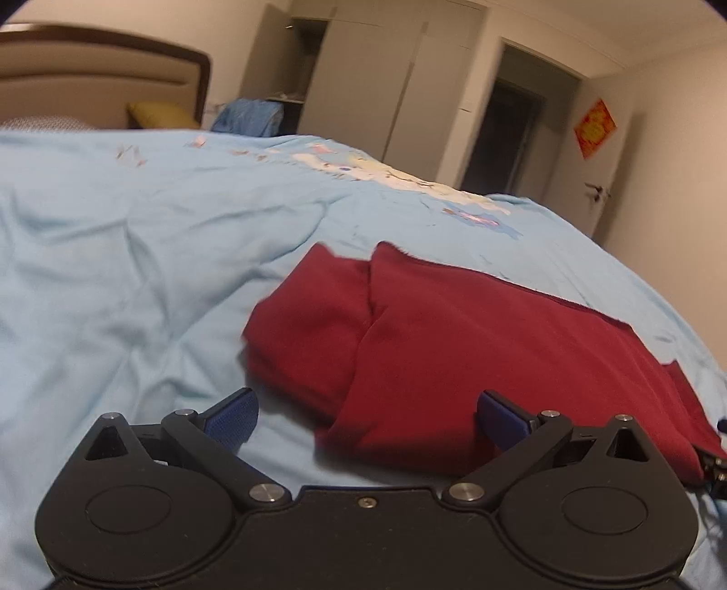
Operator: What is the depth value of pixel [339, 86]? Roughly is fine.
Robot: The depth is 247 centimeters.
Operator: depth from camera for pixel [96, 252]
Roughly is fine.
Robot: 20 centimeters.
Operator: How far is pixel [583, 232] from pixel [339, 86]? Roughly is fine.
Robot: Around 231 centimeters, point to point.
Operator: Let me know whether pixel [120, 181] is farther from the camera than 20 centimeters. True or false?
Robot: True
